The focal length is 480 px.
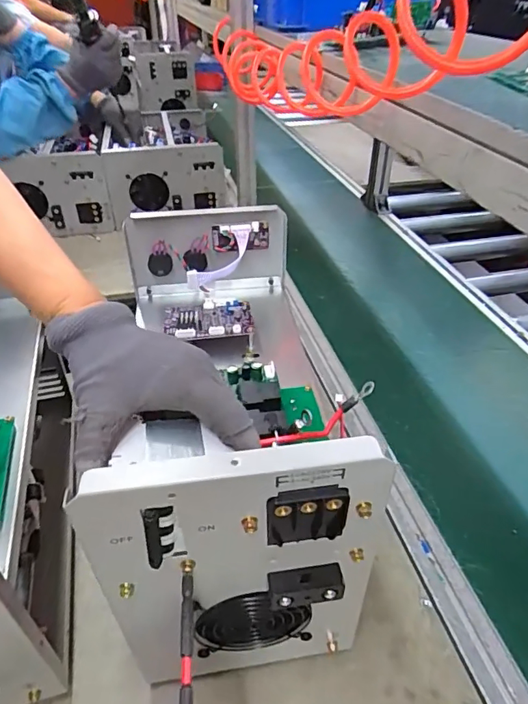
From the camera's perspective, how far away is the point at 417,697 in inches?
16.20

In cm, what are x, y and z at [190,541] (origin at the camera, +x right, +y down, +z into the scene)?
(-4.5, 11.5, 29.2)

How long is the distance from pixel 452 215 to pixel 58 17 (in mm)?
2120

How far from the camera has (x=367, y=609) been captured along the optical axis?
0.469 metres

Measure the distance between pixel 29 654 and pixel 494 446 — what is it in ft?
1.781

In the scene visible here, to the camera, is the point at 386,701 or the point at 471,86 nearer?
the point at 386,701

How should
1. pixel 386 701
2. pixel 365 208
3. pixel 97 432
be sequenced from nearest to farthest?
pixel 97 432, pixel 386 701, pixel 365 208

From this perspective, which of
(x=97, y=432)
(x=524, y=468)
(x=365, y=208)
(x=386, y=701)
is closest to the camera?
(x=97, y=432)

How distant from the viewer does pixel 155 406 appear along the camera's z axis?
0.301 meters

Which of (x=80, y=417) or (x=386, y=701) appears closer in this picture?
(x=80, y=417)

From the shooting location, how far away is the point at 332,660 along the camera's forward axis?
43.6cm

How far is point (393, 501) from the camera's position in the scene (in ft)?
1.846

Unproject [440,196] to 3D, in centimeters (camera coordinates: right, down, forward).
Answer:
(48.4, -42.5, 131.5)

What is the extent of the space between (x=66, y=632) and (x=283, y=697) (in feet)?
0.667

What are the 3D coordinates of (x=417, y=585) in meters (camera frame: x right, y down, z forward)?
(0.155, 0.236, 0.484)

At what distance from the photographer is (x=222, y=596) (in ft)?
1.094

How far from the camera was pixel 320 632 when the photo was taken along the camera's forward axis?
409 millimetres

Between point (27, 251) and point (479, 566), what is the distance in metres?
0.515

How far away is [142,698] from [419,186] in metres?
1.366

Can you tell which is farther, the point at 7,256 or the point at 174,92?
the point at 174,92

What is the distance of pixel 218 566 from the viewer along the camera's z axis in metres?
0.312

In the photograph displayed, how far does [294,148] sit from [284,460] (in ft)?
5.226

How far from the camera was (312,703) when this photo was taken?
0.409 metres
